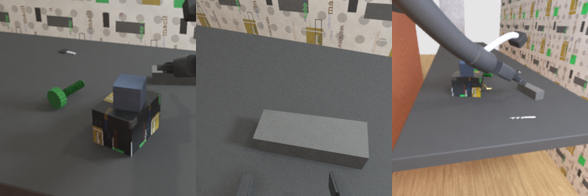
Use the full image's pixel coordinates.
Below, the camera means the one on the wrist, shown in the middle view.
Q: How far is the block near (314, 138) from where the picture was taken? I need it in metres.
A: 0.148
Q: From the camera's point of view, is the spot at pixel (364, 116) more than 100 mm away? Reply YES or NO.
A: YES.
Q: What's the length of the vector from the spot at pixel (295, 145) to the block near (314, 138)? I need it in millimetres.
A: 18
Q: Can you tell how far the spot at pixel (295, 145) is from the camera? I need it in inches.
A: 5.8
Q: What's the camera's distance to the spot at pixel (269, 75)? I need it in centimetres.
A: 24.6
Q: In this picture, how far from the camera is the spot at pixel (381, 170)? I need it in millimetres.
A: 154
